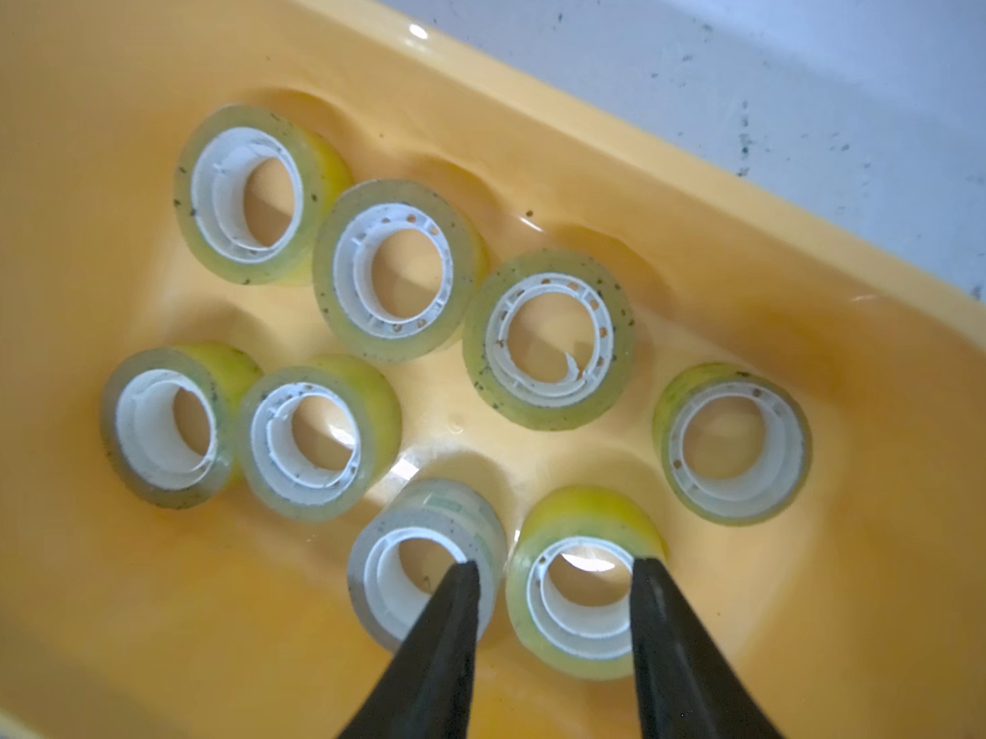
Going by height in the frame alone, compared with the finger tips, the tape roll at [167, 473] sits higher.
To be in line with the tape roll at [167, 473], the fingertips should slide 124 millimeters to the left.
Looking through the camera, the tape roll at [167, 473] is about 144 millimeters away.
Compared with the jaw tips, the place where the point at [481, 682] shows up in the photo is lower.
